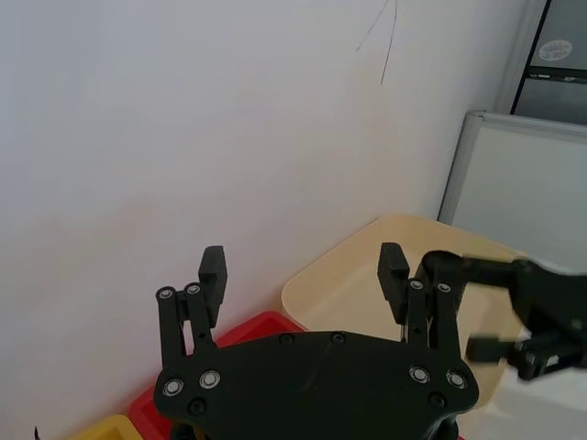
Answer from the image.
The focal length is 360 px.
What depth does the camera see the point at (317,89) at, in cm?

39.4

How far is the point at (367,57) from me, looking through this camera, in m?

0.445

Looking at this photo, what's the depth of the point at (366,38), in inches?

16.9

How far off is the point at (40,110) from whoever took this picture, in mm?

210

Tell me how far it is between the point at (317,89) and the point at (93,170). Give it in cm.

24.7

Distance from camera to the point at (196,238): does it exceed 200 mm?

Yes.

